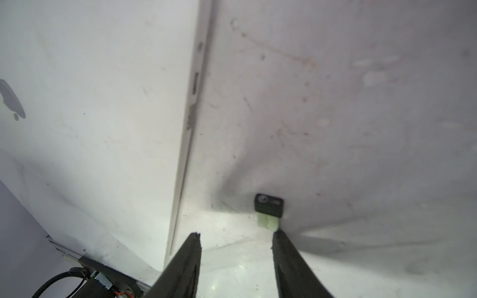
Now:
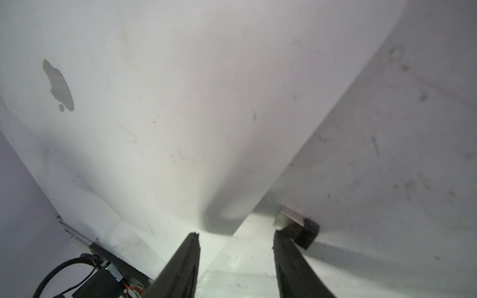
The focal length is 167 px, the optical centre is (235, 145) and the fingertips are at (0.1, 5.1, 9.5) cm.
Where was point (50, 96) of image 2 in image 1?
[5, 108]
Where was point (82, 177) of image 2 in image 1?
[51, 185]
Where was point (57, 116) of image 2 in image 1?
[14, 125]
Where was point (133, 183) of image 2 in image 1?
[89, 179]
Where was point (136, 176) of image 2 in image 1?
[89, 171]
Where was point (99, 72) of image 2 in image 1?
[33, 76]
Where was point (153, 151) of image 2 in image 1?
[92, 142]
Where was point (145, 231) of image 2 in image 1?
[114, 228]
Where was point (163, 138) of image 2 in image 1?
[95, 127]
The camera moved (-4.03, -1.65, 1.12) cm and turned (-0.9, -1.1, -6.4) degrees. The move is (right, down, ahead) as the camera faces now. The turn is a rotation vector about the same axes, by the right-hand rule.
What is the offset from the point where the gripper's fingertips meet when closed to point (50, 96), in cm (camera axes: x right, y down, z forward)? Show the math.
In image 1: (5, 108)
Lens distortion: small
Without the rotation = (5, 108) rotated by (0.9, 1.1, 6.4) degrees = (19, 81)
Parallax in x = 19 - 50 = -31 px
Pixels from centre = 19 - 235 = -216 px
Depth = (focal length * move right - pixels from centre * move ahead) / parallax = (167 * (-4.03) - (-216) * 1.12) / (-31) = (-673.01 - (-241.92)) / (-31) = -431.09 / (-31) = 13.9 cm
Right of the camera ~ -15.4 cm
Down from the camera ~ -3.8 cm
From the fingertips = (right, down, depth) - fingertips = (-15.4, -3.8, 13.9) - (0.1, 5.1, 9.5) = (-15.5, -8.9, 4.4) cm
Between the fingers? no
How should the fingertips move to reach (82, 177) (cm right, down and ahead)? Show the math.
In image 1: (51, 185)
Lens distortion: small
Without the rotation = (51, 185) rotated by (0.9, 1.1, 6.4) degrees = (55, 161)
Parallax in x = 55 - 82 = -27 px
Pixels from centre = 55 - 235 = -180 px
Depth = (focal length * move right - pixels from centre * move ahead) / parallax = (167 * (-4.03) - (-180) * 1.12) / (-27) = (-673.01 - (-201.6)) / (-27) = -471.41 / (-27) = 17.5 cm
Right of the camera = (x - centre x) * depth / focal length = (82 - 235) * 17.5 / 167 = -16.0 cm
Down from the camera = (y - centre y) * depth / focal length = (177 - 145) * 17.5 / 167 = 3.4 cm
From the fingertips = (right, down, depth) - fingertips = (-16.0, 3.4, 17.5) - (0.1, 5.1, 9.5) = (-16.1, -1.7, 8.0) cm
Between the fingers? no
